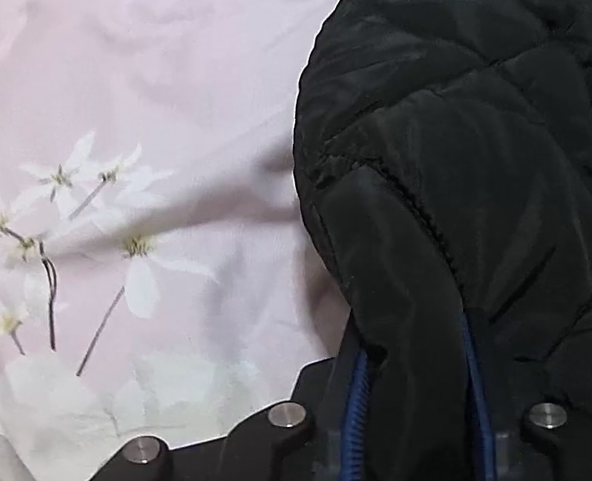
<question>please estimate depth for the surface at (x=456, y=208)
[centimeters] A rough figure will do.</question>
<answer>13 cm</answer>
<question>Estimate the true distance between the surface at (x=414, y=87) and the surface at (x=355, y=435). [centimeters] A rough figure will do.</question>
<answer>12 cm</answer>
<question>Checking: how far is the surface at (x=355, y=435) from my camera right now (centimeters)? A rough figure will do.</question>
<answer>8 cm</answer>
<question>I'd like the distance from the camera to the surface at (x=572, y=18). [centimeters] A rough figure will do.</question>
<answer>20 cm</answer>
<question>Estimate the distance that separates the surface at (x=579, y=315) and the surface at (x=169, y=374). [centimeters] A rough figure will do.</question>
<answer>14 cm</answer>
